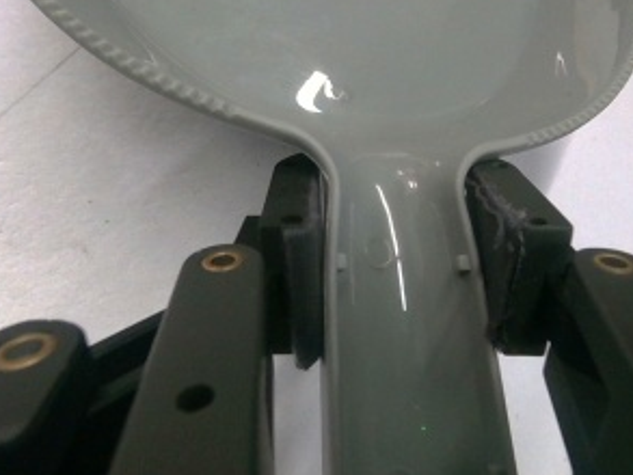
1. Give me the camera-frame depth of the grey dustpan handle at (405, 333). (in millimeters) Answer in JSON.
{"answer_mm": 88}
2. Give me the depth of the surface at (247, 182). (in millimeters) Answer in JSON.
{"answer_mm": 147}
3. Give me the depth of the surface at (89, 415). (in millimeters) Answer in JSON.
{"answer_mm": 65}
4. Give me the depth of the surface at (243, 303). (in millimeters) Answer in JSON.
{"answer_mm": 70}
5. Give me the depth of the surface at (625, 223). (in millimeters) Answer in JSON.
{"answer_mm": 164}
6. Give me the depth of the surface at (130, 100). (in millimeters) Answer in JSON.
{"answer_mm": 150}
